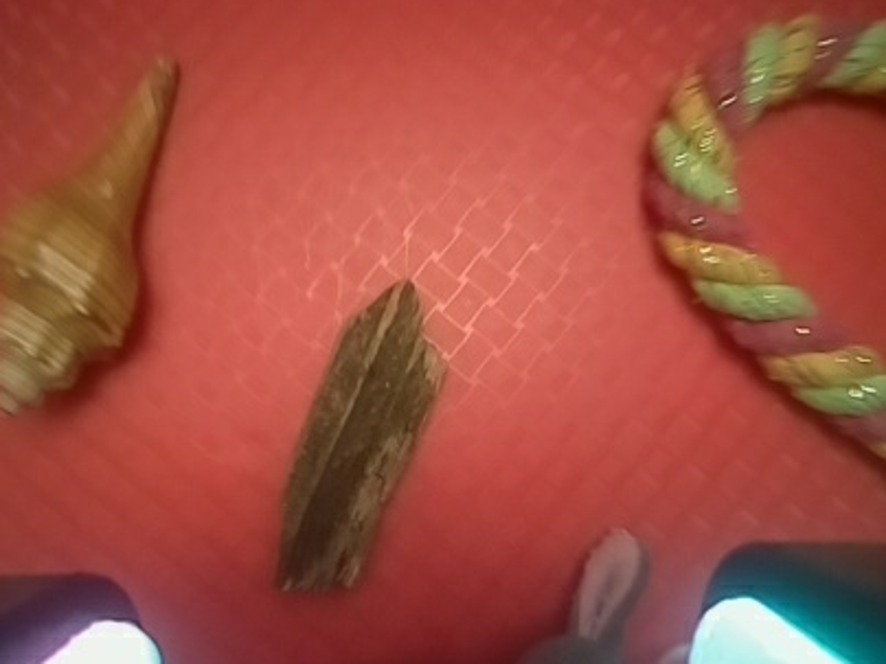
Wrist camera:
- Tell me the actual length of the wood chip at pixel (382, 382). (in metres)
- Roughly 0.066 metres.
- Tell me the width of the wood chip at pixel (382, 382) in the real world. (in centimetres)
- Something like 2.3 centimetres.
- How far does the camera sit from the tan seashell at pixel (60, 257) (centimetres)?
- Maybe 14.1 centimetres.
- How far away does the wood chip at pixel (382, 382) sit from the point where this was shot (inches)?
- 6.0 inches, roughly.
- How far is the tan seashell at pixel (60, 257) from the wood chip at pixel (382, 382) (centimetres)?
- Looks like 6.9 centimetres.
